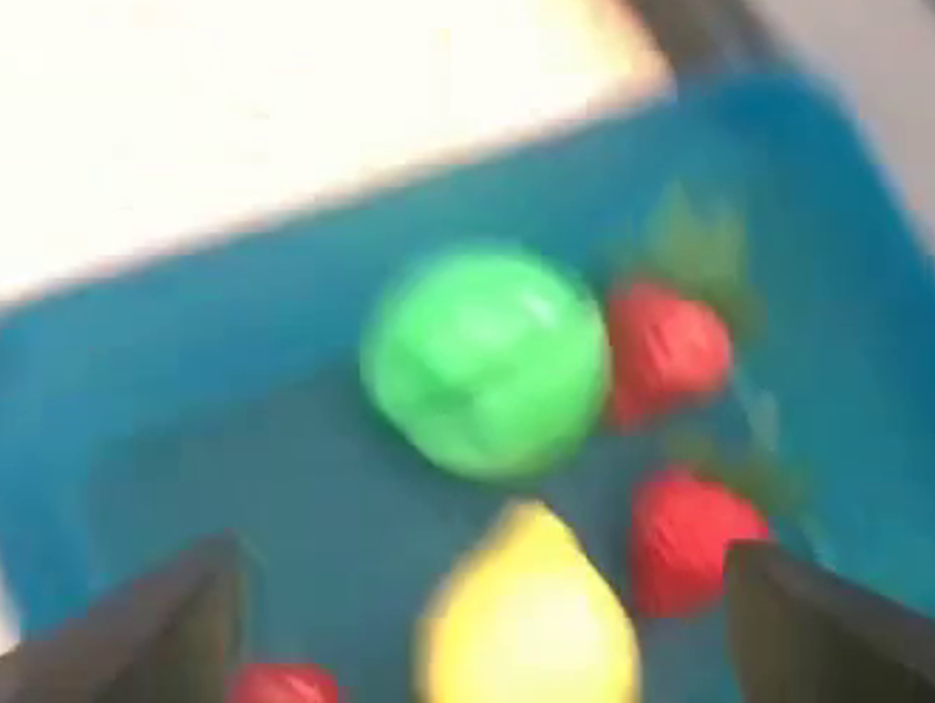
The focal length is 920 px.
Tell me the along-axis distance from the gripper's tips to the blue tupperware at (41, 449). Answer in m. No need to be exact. Around 0.08 meters to go.
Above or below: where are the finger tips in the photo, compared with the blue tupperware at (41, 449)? The finger tips appear below the blue tupperware at (41, 449) in the photo.
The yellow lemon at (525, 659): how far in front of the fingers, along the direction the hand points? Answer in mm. Around 50 millimeters forward.
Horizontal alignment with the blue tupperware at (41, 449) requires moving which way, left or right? Pretty sure it's left.
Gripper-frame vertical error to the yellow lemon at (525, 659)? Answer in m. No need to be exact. The gripper should go 0.04 meters down.
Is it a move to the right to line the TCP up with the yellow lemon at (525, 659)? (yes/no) yes
